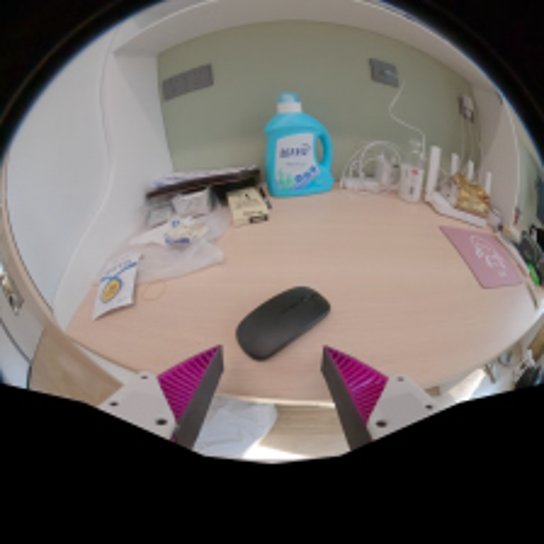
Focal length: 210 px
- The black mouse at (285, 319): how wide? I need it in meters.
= 0.049
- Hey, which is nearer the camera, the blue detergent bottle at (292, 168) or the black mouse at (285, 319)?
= black mouse
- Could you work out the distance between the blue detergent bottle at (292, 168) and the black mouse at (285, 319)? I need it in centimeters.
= 38.8
